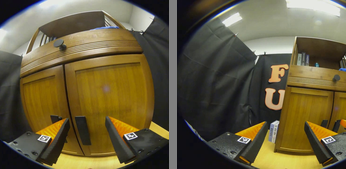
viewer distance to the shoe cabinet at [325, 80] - 11.7 inches
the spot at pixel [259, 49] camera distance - 72.3 inches
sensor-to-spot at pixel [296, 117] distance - 12.9 inches
